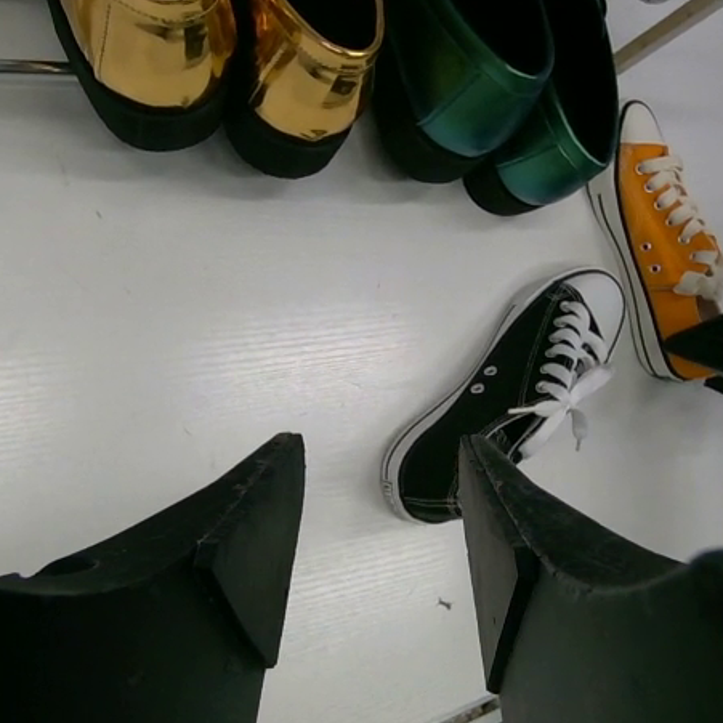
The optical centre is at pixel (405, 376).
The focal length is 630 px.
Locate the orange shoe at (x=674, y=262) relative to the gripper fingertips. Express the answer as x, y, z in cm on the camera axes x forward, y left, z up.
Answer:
36.1, -22.6, 10.9
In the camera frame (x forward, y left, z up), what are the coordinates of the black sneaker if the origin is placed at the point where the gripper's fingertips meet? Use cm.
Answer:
26.7, -9.9, 2.5
